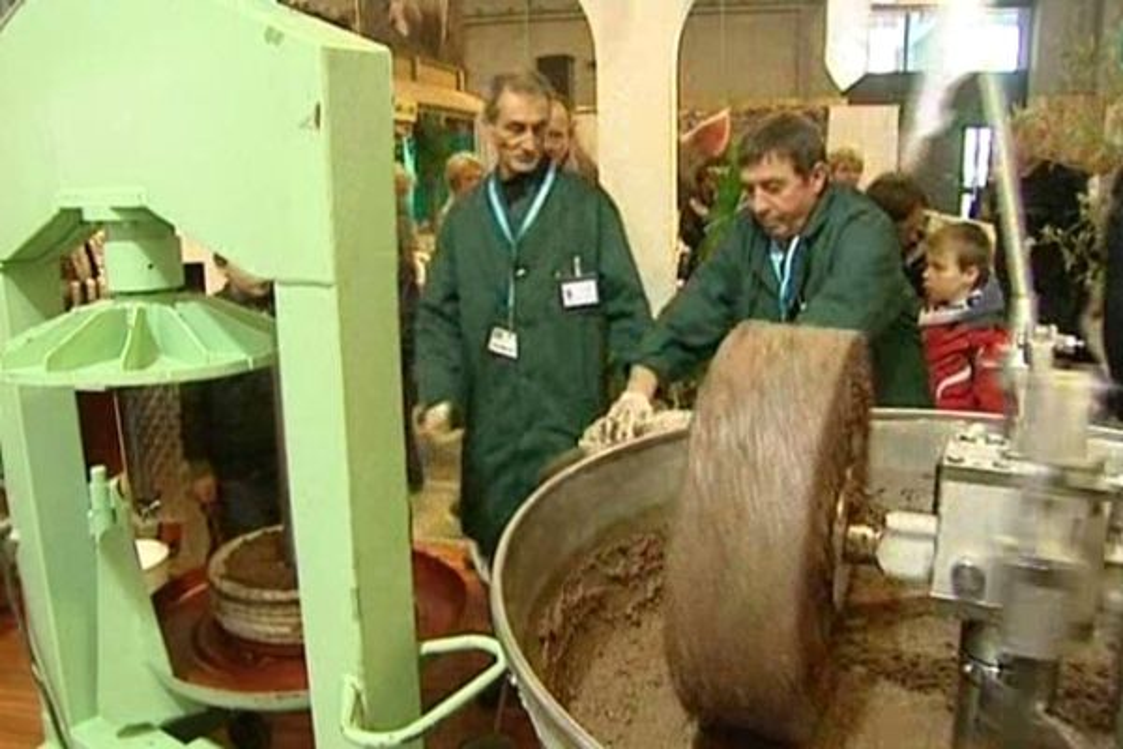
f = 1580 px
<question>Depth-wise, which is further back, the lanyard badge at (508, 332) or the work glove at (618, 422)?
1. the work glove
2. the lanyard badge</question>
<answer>2</answer>
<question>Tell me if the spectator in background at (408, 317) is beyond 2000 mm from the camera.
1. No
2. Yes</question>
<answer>2</answer>
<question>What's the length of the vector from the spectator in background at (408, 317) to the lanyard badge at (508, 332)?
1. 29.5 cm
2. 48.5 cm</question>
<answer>2</answer>
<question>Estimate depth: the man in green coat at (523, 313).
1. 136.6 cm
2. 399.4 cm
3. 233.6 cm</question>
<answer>2</answer>
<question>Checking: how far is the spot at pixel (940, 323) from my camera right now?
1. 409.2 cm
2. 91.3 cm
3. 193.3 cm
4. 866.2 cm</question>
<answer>1</answer>
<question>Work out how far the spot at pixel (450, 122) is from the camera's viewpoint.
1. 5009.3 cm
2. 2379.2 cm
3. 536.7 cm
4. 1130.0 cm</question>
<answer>3</answer>
